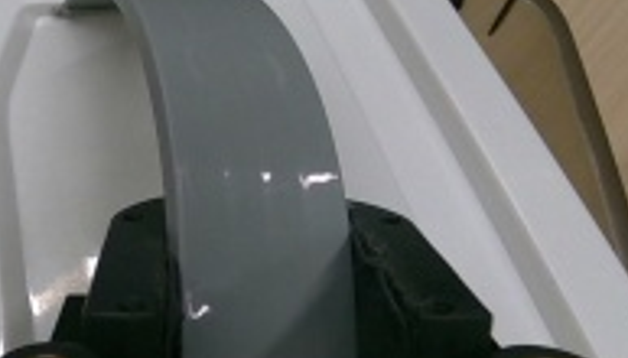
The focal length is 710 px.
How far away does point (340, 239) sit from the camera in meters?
0.09

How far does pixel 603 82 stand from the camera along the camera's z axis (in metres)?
0.47

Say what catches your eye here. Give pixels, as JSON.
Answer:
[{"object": "handle", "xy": [245, 261]}]

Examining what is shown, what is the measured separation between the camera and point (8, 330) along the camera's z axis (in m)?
0.16

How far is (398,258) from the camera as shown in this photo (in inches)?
3.56

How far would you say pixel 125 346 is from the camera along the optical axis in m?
0.07

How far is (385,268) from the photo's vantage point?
3.44 inches

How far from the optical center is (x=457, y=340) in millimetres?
78
